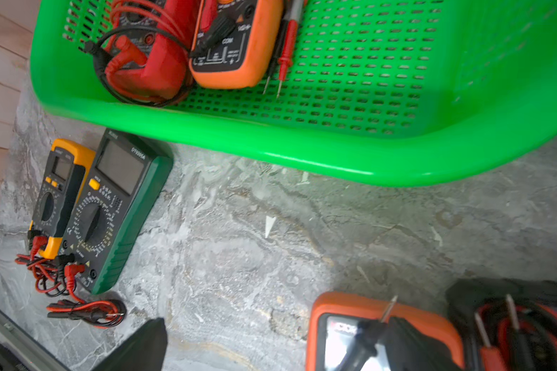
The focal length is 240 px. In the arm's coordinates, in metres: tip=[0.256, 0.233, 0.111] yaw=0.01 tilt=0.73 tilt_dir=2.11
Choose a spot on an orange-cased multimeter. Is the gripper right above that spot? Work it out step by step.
Orange-cased multimeter: at (322, 308)
Where the gripper would land: (320, 297)
Error right in the picture ≈ 0.003 m
Error up in the picture ≈ -0.005 m
Picture right, in the arm's axes = (cos(yaw), sin(yaw)) = (cos(0.01), sin(0.01)) = (1.000, 0.010)
Picture up, in the arm's axes = (-sin(yaw), cos(yaw)) = (-0.010, 1.000)
Move = error right × picture right + error up × picture up = 0.003 × (1.000, 0.010) + (-0.005) × (-0.010, 1.000) = (0.003, -0.005) m
Goal = tip + move = (0.256, 0.233) + (0.003, -0.005) = (0.259, 0.228) m
Distance to move = √(0.003² + (-0.005)²) = 0.006 m
Lined up (within 0.02 m)? 0.006 < 0.02, so yes
